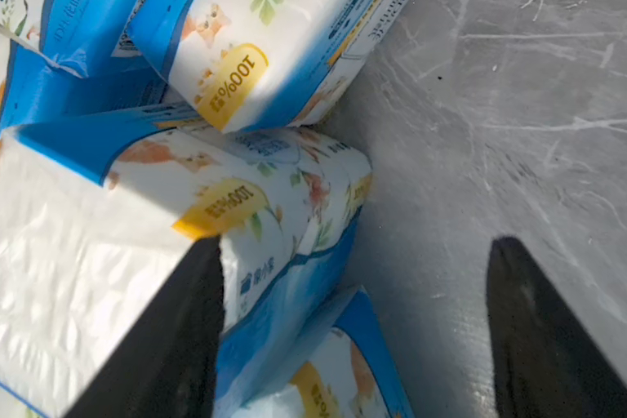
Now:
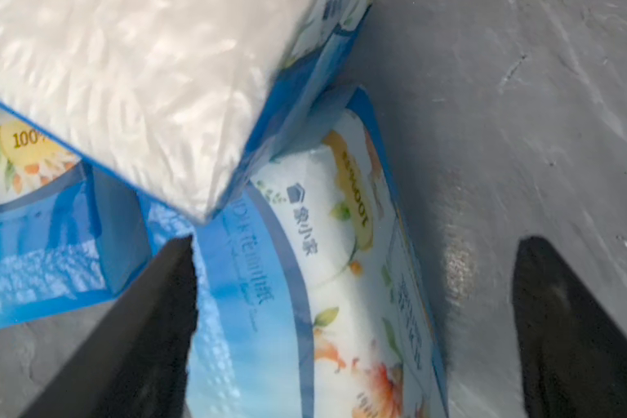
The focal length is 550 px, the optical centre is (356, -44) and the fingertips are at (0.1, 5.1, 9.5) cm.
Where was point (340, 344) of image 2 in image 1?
out of view
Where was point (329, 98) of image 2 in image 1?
[323, 312]
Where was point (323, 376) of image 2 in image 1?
out of view
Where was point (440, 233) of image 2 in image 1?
out of view
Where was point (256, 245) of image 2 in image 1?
out of view
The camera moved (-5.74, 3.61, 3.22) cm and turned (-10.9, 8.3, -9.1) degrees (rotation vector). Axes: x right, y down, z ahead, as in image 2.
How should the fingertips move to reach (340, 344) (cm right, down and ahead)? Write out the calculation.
In image 1: out of view, so can't triangulate
Estimated depth ≈ 15.6 cm
Right of the camera ≈ -0.4 cm
Down from the camera ≈ 10.3 cm
Offset = (right, down, depth) - fingertips = (-0.4, 10.3, 15.6) - (0.1, 5.1, 9.5) = (-0.5, 5.2, 6.1) cm
Between the fingers? no
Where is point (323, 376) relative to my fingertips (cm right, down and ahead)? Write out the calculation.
In image 1: out of view, so can't triangulate
Estimated depth ≈ 15.7 cm
Right of the camera ≈ -0.9 cm
Down from the camera ≈ 11.2 cm
Offset = (right, down, depth) - fingertips = (-0.9, 11.2, 15.7) - (0.1, 5.1, 9.5) = (-1.0, 6.1, 6.2) cm
Between the fingers? no
